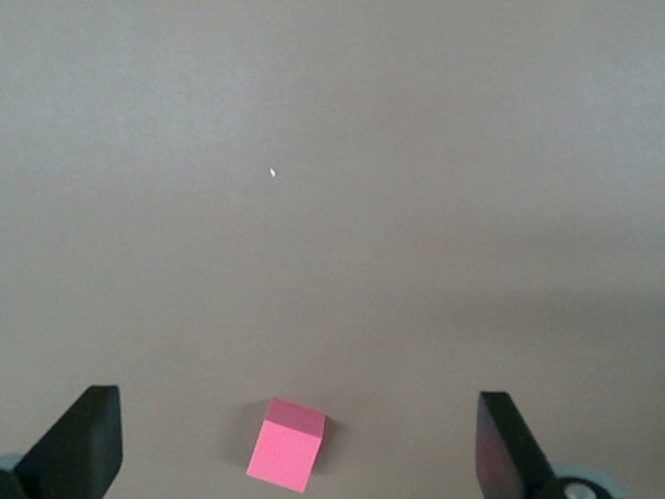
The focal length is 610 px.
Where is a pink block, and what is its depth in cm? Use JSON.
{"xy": [287, 451], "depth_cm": 59.2}
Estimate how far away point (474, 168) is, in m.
0.635
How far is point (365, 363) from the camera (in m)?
0.648
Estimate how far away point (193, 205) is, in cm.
64.2
